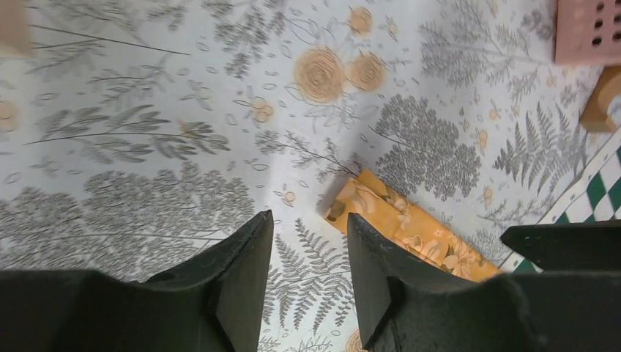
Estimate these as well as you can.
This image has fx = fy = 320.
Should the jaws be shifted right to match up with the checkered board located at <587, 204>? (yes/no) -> Yes
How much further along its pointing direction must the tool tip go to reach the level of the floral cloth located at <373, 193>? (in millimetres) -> 56 millimetres from the fingertips.
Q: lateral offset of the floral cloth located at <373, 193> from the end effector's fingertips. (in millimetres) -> 47 millimetres to the right, roughly.
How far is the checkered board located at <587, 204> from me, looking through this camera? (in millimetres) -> It's 382 millimetres away.
